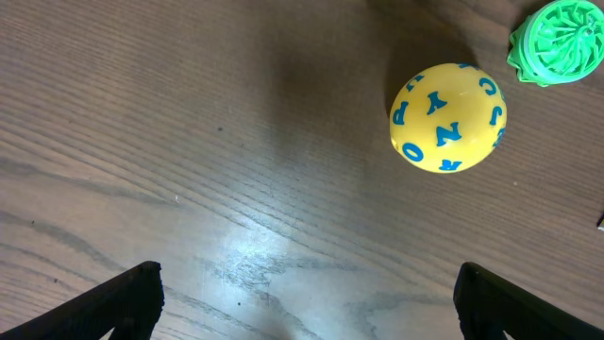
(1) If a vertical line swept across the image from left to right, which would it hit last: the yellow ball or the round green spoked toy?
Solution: the round green spoked toy
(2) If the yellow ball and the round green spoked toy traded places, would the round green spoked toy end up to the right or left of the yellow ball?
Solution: left
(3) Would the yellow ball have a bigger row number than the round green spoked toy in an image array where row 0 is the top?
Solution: yes
